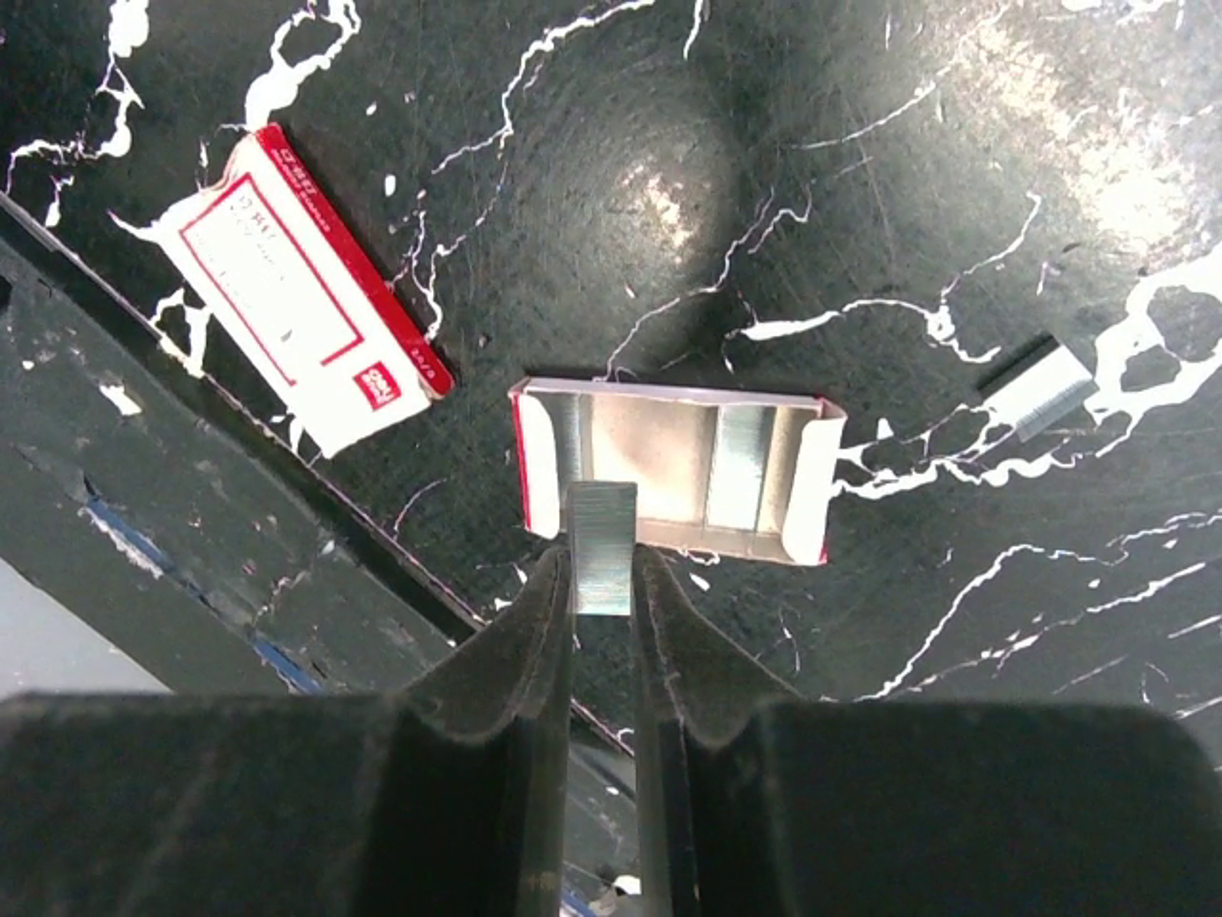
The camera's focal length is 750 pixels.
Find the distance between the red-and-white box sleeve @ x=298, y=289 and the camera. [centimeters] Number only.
16.9
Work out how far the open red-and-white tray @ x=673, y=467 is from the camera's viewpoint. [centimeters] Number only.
18.0
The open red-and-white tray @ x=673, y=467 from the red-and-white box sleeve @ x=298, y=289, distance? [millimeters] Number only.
95
